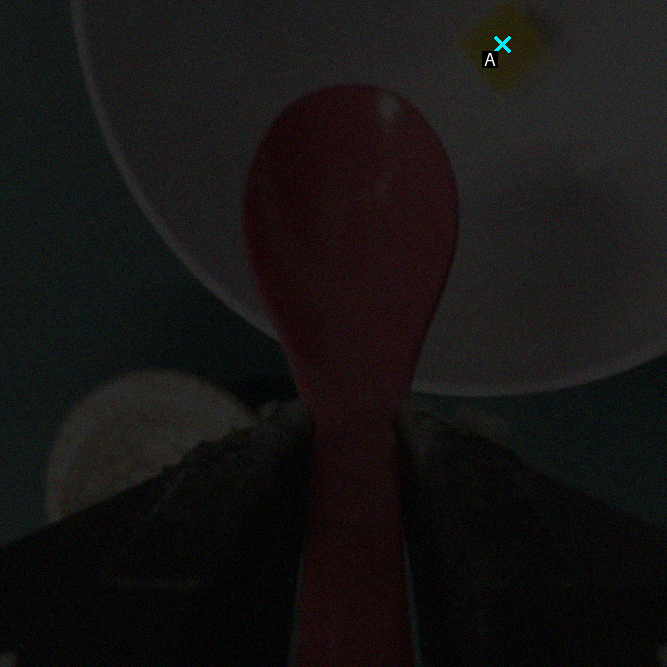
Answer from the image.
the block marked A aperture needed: 1.6 centimetres.
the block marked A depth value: 26.8 centimetres.
